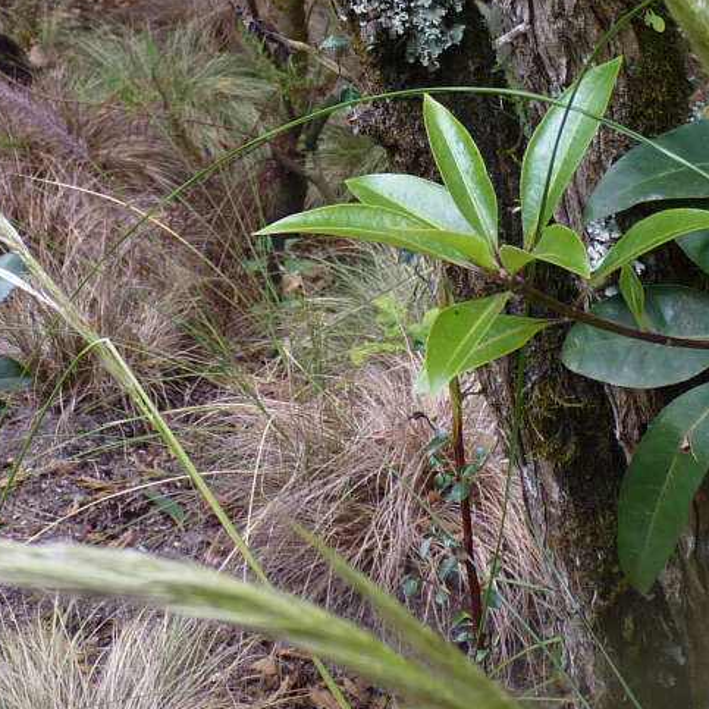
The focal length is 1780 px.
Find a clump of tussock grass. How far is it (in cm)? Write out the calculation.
Position in the image: (377, 496)
Edge pixels: (215, 398), (545, 608)
Size in pixels = sqrt((545 - 215)^2 + (608 - 398)^2) = 391 px
Actual size ≈ 37.8 cm
Depth = focal length * actual size / size in pixels = 1780 * 37.8 / 391 = 172.1 cm
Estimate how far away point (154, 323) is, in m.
2.101
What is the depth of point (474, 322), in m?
0.813
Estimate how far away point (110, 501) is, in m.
1.845
